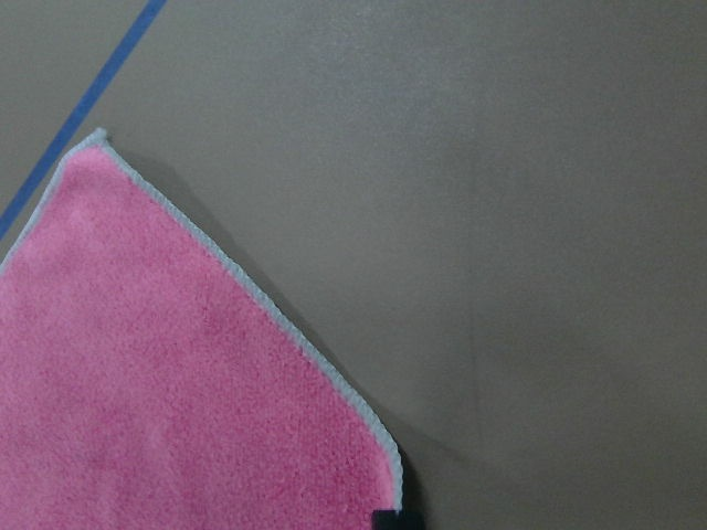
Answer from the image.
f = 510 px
depth of pixel [486, 244] (cm): 18.5
camera depth of pixel [472, 509] (cm): 17.5
lens-to-pixel [368, 224] distance (cm): 20.2
pixel [399, 353] camera depth (cm): 19.1
pixel [464, 444]–pixel [368, 224] distance (cm): 8.9
pixel [464, 444] depth value (cm): 17.9
